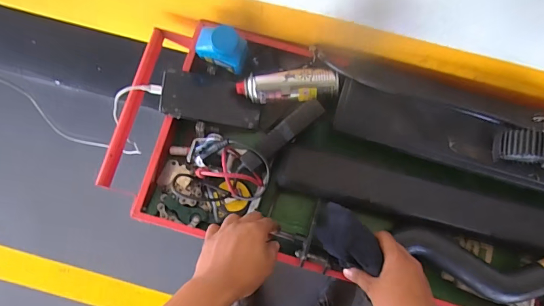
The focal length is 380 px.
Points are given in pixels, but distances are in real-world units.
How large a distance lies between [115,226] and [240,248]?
44.98 inches

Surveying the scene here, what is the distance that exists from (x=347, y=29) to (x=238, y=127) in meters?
0.236

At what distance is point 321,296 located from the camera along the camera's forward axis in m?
1.218

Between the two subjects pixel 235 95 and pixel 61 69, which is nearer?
pixel 235 95

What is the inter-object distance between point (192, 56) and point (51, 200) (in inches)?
40.57

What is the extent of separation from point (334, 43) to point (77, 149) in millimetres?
1090

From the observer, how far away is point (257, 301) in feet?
3.951

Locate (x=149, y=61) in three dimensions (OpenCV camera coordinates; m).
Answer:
(-0.208, -0.155, 0.665)

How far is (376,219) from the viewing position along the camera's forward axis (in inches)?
26.19

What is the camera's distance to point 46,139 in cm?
135.1

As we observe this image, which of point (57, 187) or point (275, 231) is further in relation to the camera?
point (57, 187)

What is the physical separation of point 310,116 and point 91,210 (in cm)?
112.1

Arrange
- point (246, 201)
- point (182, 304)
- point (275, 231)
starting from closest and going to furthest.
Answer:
point (182, 304)
point (275, 231)
point (246, 201)

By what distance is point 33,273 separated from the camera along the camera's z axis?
4.660ft

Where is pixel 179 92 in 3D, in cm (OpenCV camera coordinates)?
(-14.7, -9.6, 62.2)

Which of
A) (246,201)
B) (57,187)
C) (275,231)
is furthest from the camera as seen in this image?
(57,187)

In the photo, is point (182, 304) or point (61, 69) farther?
point (61, 69)

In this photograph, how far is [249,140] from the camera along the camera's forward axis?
0.662 metres

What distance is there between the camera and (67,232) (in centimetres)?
140.5

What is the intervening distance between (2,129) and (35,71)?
0.246 m

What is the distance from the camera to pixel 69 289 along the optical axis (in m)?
1.413

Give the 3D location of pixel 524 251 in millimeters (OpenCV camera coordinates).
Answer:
(423, 165, 630)

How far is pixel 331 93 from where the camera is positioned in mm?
618
